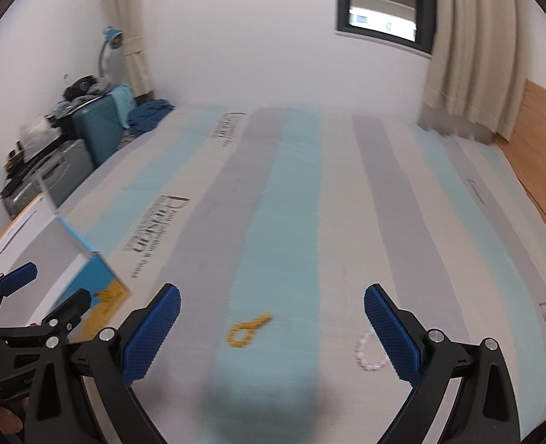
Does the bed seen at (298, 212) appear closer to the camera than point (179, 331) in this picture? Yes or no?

No.

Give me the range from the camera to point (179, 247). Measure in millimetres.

445

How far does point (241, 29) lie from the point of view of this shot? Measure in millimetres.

780

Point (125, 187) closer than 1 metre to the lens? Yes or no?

Yes.

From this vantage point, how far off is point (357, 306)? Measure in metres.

0.347

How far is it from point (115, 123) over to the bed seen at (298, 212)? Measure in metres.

0.996

